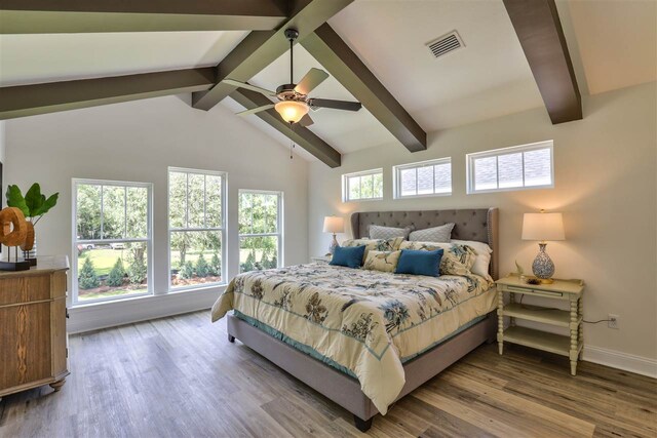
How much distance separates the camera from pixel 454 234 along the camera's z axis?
408 centimetres

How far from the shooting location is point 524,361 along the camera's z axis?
310 cm

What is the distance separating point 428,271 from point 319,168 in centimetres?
350

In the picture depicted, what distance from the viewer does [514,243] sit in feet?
12.0

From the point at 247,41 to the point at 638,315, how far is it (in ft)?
14.9

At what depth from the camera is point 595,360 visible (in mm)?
3084

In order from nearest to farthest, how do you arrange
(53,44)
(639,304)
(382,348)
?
(382,348) → (53,44) → (639,304)

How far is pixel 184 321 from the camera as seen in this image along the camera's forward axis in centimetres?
438

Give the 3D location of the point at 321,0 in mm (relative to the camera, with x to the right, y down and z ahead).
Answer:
(-49, -1605, 2318)

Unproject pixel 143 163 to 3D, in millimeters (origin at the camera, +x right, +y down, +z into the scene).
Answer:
(-2628, -786, 4480)

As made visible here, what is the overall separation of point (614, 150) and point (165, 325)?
5.44 m

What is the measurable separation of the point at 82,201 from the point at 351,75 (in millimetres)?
3764

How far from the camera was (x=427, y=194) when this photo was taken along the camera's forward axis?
4.57 m

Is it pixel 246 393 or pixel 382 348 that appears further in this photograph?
pixel 246 393

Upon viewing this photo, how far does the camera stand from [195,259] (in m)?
5.07

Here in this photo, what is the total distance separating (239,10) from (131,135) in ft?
9.50

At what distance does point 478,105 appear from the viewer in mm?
3730

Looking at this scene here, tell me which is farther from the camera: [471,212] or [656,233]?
[471,212]

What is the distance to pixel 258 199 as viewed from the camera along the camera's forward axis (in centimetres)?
581

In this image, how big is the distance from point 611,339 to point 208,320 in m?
4.61

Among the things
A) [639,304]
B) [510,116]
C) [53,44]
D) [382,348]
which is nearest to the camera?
[382,348]

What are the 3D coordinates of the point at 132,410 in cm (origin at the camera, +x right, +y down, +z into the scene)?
(-144, 142, 233)

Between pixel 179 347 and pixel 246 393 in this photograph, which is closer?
pixel 246 393
